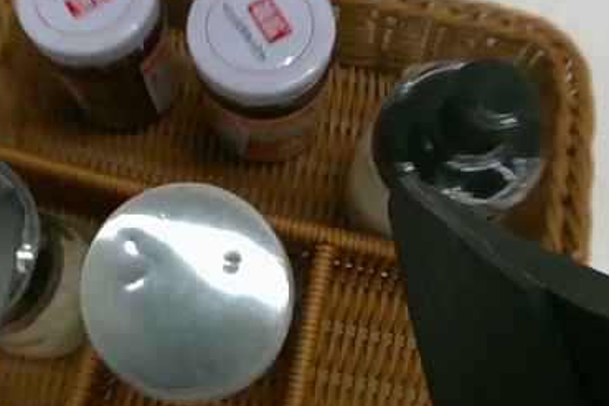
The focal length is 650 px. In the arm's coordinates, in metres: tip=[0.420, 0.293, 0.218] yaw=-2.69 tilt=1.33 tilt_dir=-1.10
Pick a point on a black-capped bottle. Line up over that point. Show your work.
Black-capped bottle: at (459, 127)
Where the gripper would land: (216, 237)
Error right in the picture ≈ 0.078 m
Error up in the picture ≈ 0.040 m
Picture right, in the arm's axes = (cos(yaw), sin(yaw)) = (cos(-2.69), sin(-2.69)) = (-0.900, -0.436)
Picture up, in the arm's axes = (-sin(yaw), cos(yaw)) = (0.436, -0.900)
Move = error right * picture right + error up * picture up = 0.078 * (-0.900, -0.436) + 0.040 * (0.436, -0.900) = (-0.053, -0.070) m
Goal = tip + move = (0.420, 0.293) + (-0.053, -0.070) = (0.367, 0.223) m
Length of the move = sqrt((-0.053)^2 + (-0.070)^2) = 0.088 m
Lined up to begin with (within 0.02 m)? 0.088 >= 0.02, so no
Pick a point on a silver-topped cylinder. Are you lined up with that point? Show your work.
Silver-topped cylinder: at (188, 291)
Where the gripper would land: (216, 237)
Error right in the picture ≈ -0.007 m
Error up in the picture ≈ -0.014 m
Picture right, in the arm's axes = (cos(yaw), sin(yaw)) = (cos(-2.69), sin(-2.69)) = (-0.900, -0.436)
Picture up, in the arm's axes = (-sin(yaw), cos(yaw)) = (0.436, -0.900)
Move = error right * picture right + error up * picture up = -0.007 * (-0.900, -0.436) + (-0.014) * (0.436, -0.900) = (0.000, 0.016) m
Goal = tip + move = (0.420, 0.293) + (0.000, 0.016) = (0.420, 0.309) m
Length of the move = sqrt(0.000^2 + 0.016^2) = 0.016 m
Lined up (within 0.02 m)? 0.016 < 0.02, so yes
